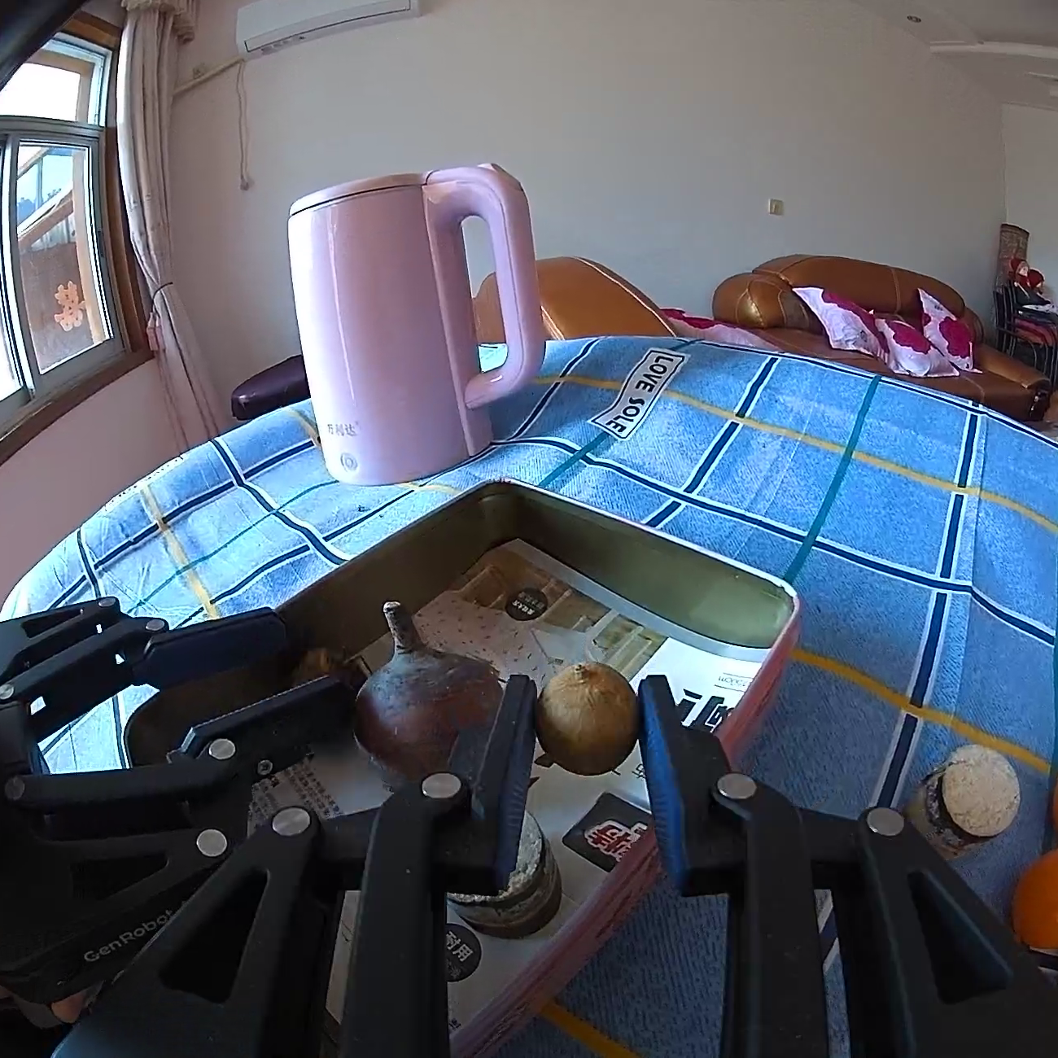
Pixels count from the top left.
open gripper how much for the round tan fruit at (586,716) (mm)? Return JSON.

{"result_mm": 23}

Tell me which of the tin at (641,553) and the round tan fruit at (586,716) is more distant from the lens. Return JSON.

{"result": "tin"}

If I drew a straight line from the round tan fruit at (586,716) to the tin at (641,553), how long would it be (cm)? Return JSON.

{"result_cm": 9.9}

